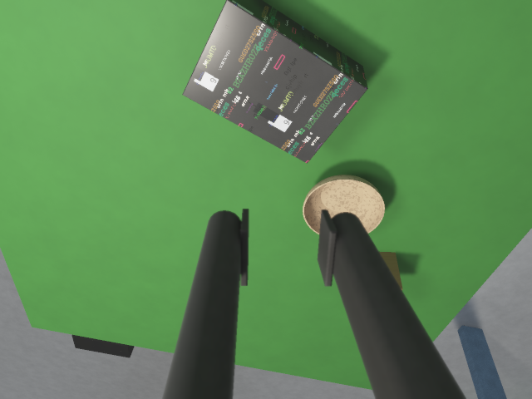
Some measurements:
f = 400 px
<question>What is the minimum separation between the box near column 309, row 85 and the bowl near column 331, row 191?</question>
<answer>47mm</answer>
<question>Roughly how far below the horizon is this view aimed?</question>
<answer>50 deg</answer>
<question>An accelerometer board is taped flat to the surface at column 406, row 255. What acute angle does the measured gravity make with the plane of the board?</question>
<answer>90 deg</answer>
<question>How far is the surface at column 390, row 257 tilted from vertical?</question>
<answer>0 deg</answer>
